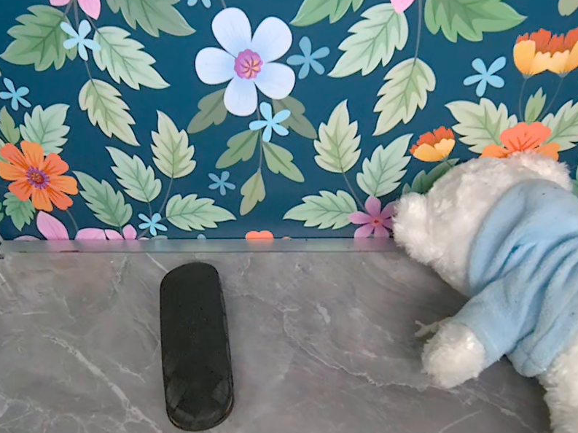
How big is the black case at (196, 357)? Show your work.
Real size ≈ 15.5 cm
Edges: (187, 263), (203, 430)
Size in the image = √((203 − 187)² + (430 − 263)²) = 168 px
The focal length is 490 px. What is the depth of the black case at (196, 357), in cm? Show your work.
Depth = focal length × real size / size in the image = 490 × 15.5 / 168 = 45.2 cm
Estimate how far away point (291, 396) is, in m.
0.424
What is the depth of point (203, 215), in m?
0.537
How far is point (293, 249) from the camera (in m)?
0.533
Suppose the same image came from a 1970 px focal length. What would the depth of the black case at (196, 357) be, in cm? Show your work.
Depth = focal length × real size / size in the image = 1970 × 15.5 / 168 = 181.8 cm
